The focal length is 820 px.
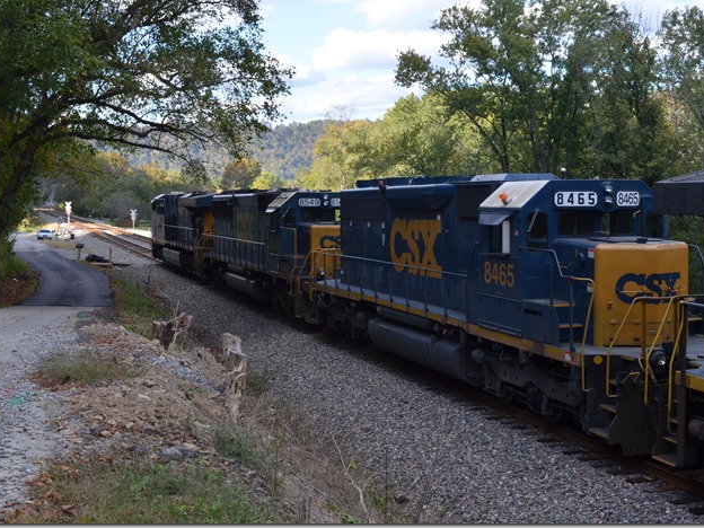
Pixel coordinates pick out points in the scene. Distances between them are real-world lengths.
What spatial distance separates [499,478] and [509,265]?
11.5ft

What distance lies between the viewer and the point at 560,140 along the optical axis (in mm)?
35735

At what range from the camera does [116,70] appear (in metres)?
23.0

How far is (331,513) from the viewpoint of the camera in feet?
26.6

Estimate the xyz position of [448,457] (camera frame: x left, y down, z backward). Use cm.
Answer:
(-126, 253, -1064)

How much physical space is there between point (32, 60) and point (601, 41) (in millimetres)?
21253

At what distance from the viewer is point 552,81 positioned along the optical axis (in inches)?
1378

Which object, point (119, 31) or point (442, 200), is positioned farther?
point (119, 31)

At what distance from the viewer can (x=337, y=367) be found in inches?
653

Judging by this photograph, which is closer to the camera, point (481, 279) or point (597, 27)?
point (481, 279)

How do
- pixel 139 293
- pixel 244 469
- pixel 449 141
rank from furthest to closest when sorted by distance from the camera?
pixel 449 141, pixel 139 293, pixel 244 469

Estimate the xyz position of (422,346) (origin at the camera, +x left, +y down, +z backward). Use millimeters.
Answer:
(-1289, 1516, -14876)

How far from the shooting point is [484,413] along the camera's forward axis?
12.7 meters

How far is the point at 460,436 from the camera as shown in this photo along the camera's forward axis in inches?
455

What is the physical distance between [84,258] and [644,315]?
3982cm

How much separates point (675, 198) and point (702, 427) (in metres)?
2.36

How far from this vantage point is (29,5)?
64.1 feet

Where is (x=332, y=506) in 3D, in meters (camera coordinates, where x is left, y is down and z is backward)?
(0.20, 2.50, -8.41)

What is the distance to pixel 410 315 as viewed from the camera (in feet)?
51.3

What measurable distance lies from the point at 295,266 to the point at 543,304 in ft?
37.1

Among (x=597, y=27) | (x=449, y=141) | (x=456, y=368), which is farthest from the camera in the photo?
(x=449, y=141)

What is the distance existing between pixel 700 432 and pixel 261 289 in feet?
60.5

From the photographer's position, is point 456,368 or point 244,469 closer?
point 244,469
